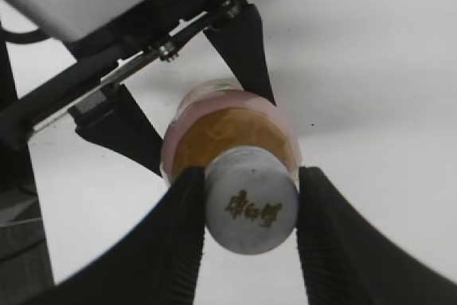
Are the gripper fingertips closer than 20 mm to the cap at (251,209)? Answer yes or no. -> yes
